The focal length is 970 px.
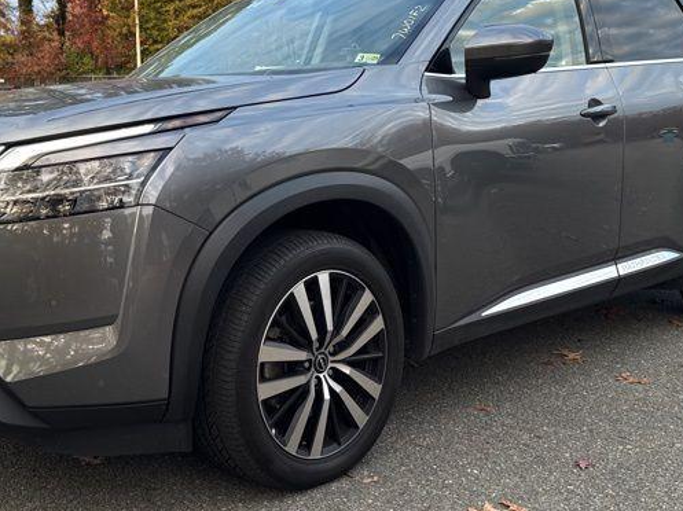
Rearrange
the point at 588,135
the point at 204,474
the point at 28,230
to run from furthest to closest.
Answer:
1. the point at 588,135
2. the point at 204,474
3. the point at 28,230

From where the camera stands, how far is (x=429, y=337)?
3461mm

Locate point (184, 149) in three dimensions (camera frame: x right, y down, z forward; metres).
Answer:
(-0.44, -0.30, 2.71)

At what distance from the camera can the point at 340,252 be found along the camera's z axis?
3.06m

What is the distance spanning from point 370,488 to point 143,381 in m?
0.92

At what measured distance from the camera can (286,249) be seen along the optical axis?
2.96 meters

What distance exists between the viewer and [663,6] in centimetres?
479

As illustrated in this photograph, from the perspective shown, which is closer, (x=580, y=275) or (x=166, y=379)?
(x=166, y=379)

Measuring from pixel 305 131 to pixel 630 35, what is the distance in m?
2.13

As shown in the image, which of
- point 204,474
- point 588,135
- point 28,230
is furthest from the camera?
point 588,135

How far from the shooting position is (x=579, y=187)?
397 cm

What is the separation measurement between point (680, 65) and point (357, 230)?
7.17 feet

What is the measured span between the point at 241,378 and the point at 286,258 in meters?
0.38

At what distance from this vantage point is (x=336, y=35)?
3.71 metres

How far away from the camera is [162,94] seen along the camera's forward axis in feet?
9.69

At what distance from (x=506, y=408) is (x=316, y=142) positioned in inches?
61.0

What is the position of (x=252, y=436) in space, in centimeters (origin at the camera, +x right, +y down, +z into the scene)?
(-27, 54, 290)

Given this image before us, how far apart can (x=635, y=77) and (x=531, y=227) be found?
1056 mm

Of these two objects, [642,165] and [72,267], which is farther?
[642,165]

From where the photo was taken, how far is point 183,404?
2782 mm

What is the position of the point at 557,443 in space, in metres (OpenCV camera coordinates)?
(0.78, 0.68, 3.61)

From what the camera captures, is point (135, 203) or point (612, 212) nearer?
point (135, 203)

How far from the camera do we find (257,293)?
2.85m
